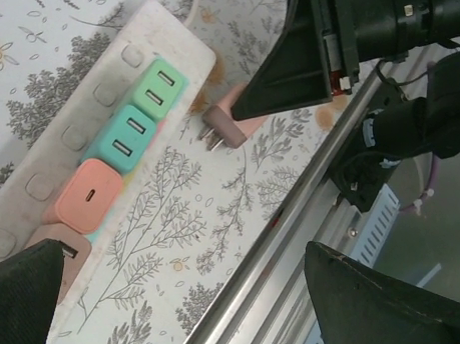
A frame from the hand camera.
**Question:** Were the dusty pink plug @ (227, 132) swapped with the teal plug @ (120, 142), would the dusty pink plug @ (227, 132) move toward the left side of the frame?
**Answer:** Yes.

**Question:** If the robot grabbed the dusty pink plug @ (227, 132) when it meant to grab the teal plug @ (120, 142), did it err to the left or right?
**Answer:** Right.

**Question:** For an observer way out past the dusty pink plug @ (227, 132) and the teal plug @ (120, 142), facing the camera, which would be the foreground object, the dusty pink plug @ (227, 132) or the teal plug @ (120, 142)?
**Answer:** The dusty pink plug.

